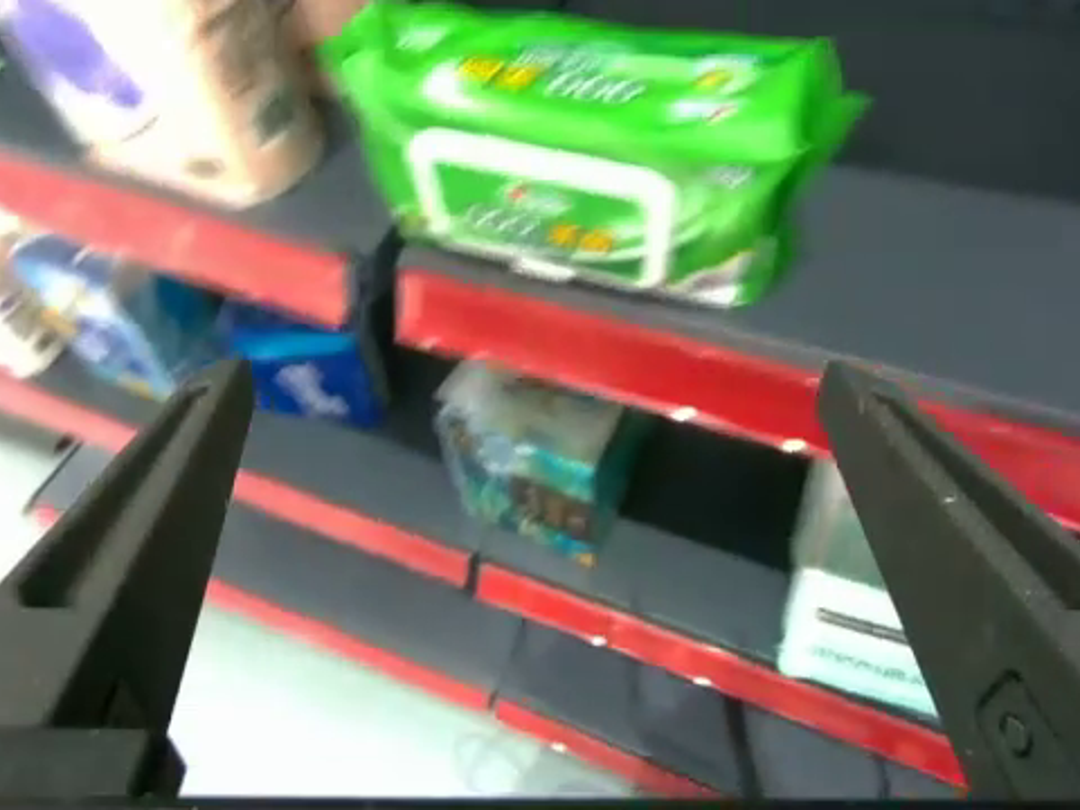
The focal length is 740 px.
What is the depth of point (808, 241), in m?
0.358
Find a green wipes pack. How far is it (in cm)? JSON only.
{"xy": [588, 147], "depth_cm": 28.2}
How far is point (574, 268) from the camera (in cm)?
34.4
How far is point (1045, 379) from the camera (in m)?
0.300
